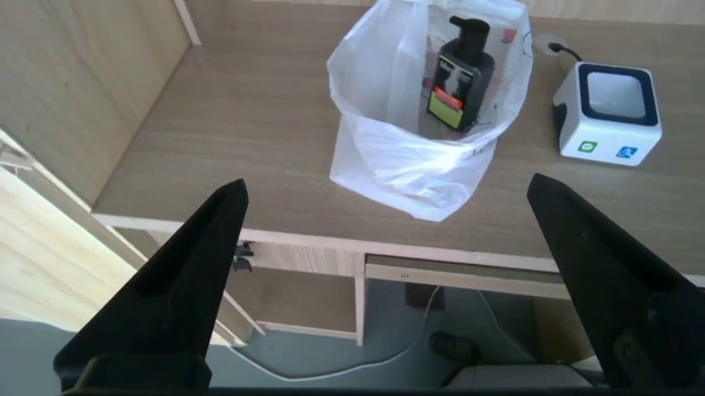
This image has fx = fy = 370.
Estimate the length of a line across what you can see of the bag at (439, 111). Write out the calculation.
Real size ≈ 18.7 cm
Opposite edges: (338, 111), (520, 111)
Apparent size = 520 - 338 = 182 px
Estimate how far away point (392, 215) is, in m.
0.402
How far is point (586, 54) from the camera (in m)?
0.560
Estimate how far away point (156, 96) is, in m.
0.509
